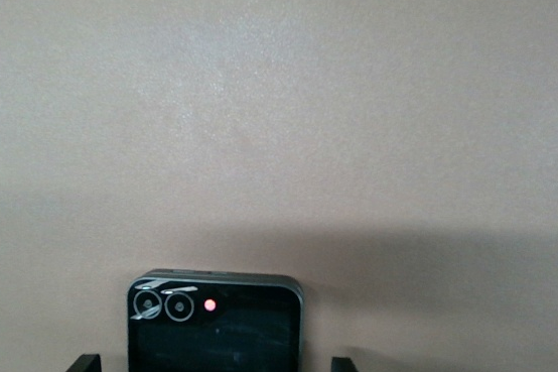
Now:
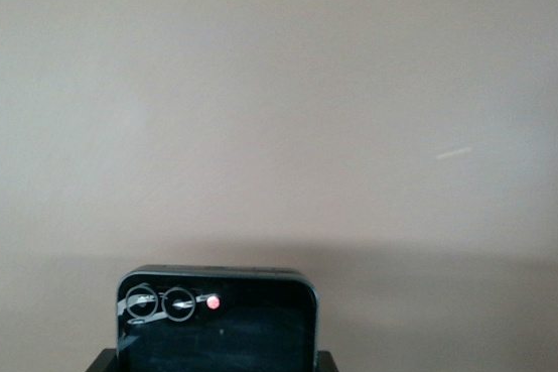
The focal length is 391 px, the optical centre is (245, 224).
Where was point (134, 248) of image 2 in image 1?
[273, 167]
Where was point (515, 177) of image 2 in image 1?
out of view
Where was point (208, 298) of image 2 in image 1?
moved
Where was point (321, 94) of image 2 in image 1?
out of view
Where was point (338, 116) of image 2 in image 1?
out of view
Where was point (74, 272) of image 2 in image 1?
[182, 203]
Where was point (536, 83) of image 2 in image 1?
out of view
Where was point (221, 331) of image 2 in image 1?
moved
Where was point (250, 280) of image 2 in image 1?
moved
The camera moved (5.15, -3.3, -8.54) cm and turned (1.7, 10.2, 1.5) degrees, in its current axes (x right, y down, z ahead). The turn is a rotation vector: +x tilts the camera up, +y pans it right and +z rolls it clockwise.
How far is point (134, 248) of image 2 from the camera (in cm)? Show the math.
Match in image 1: (273, 167)
Lens distortion: small
Without the rotation = (273, 167) rotated by (-1.7, -10.2, -1.5) degrees = (202, 179)
Parallax in y = 179 - 248 = -69 px
Pixels from centre = 179 - 224 = -45 px
Depth = (focal length * move down - pixels from centre * move ahead) / parallax = (391 * (-3.3) - (-45) * (-8.54)) / (-69) = (-1290.3 - 384.3) / (-69) = -1674.6 / (-69) = 24.3 cm
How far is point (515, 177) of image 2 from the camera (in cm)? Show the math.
Match in image 1: out of view, so can't triangulate
Depth by eye: about 24.6 cm
